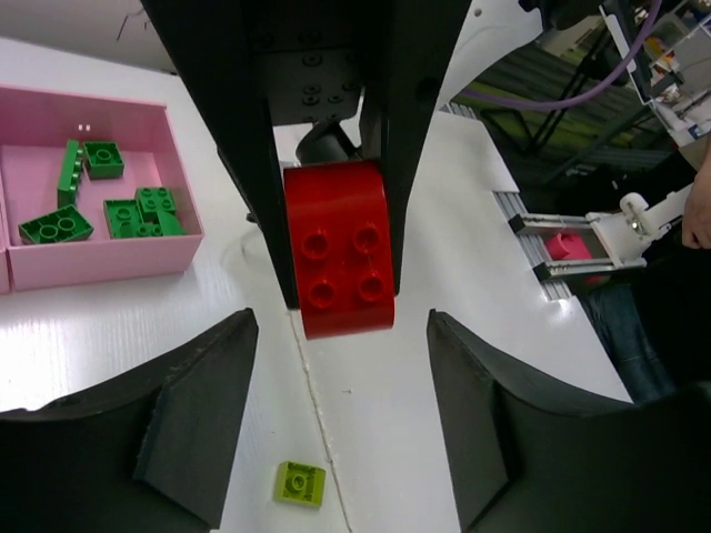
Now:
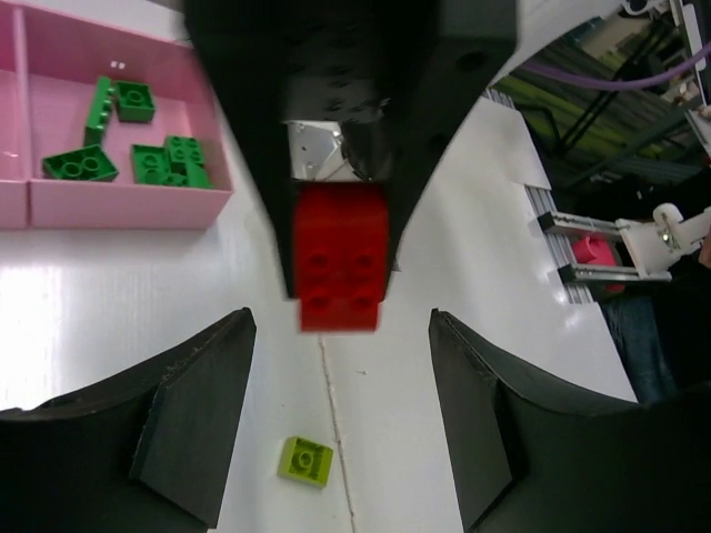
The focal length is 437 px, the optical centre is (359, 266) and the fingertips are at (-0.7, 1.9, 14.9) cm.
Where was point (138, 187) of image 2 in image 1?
[113, 241]
